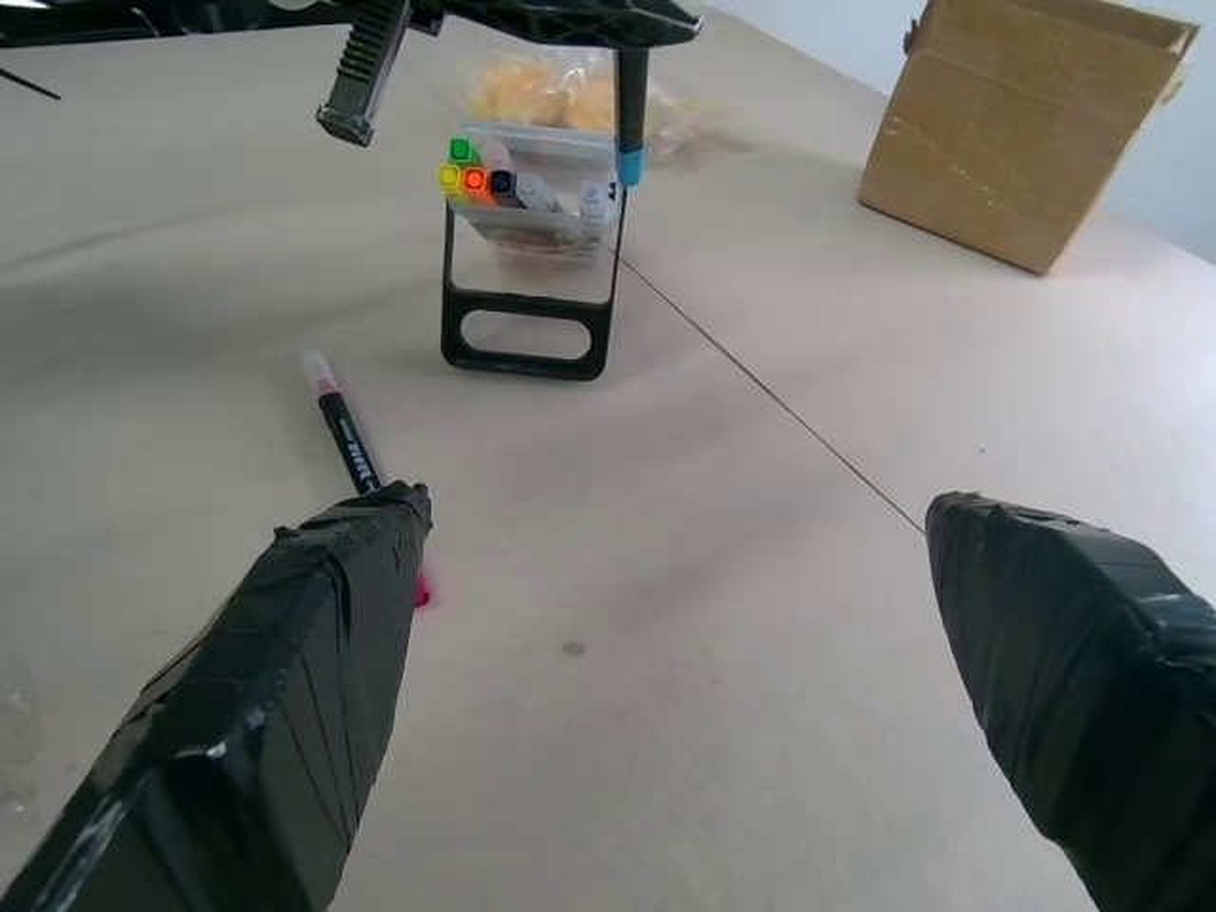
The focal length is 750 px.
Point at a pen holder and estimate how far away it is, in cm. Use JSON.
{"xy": [567, 156], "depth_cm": 30.3}
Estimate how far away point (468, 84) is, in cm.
56.3
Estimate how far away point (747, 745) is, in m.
0.236
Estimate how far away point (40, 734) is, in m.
0.221
